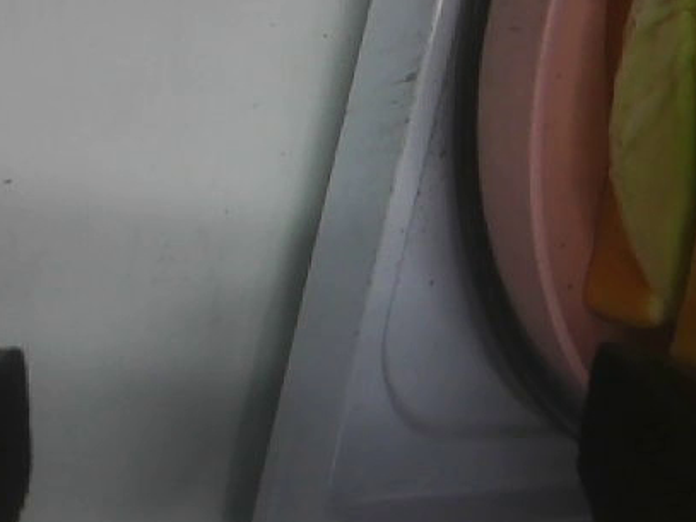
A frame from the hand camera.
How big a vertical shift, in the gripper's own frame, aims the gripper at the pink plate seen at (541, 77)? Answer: up: 2.8 centimetres
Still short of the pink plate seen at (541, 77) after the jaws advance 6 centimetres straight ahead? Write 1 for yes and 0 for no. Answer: 1
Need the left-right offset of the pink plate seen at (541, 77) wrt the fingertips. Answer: right: 5.2 centimetres
